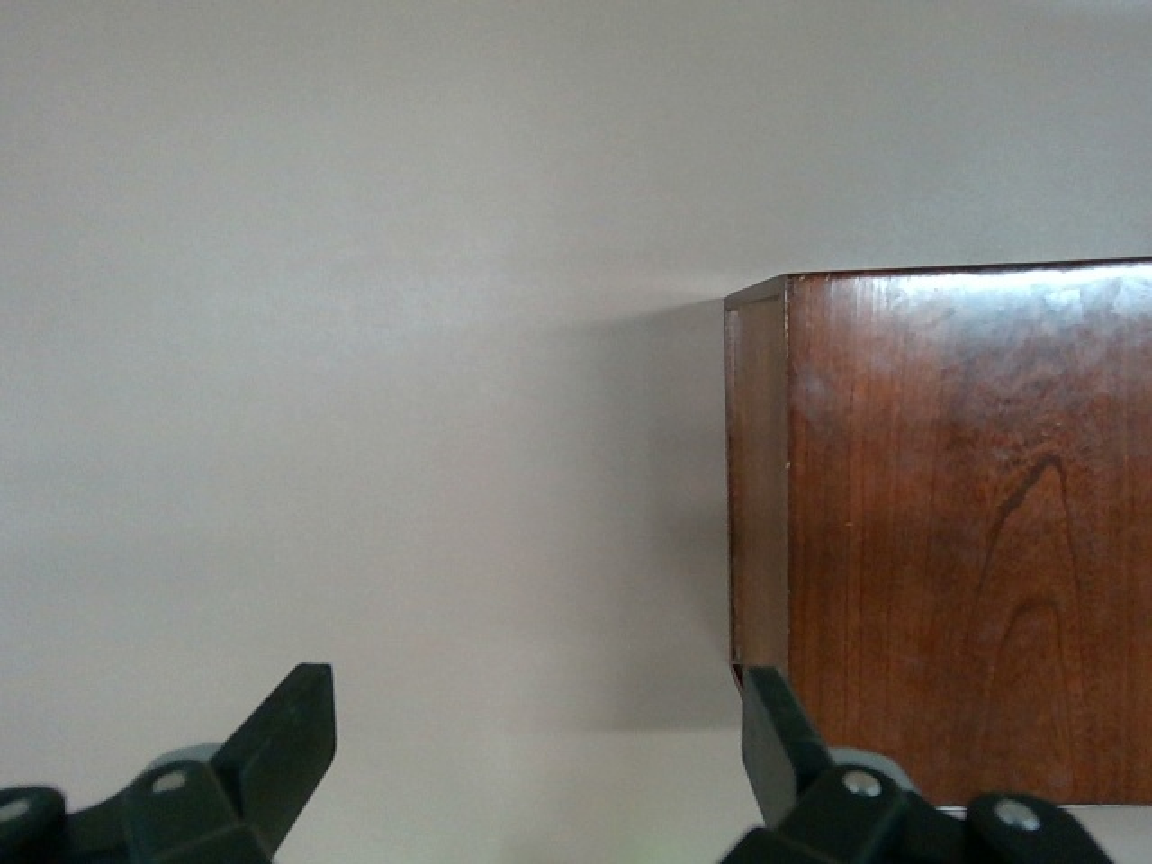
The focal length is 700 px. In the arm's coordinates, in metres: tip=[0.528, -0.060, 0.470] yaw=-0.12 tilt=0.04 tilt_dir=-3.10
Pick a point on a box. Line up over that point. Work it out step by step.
Box: at (972, 540)
Going straight down, the gripper lands at: (589, 459)
Error right in the image ≈ 0.239 m
Error up in the image ≈ -0.028 m
Image right, in the arm's axes = (cos(yaw), sin(yaw)) = (cos(-0.12), sin(-0.12)) = (0.993, -0.120)
Image up, in the arm's axes = (-sin(yaw), cos(yaw)) = (0.120, 0.993)
Move = error right × image right + error up × image up = 0.239 × (0.993, -0.120) + (-0.028) × (0.120, 0.993) = (0.234, -0.056) m
Target = tip + move = (0.528, -0.060) + (0.234, -0.056) = (0.762, -0.116) m
Distance to move = √(0.234² + (-0.056)²) = 0.241 m
Already lined up (within 0.02 m)? 0.241 ≥ 0.02, so no
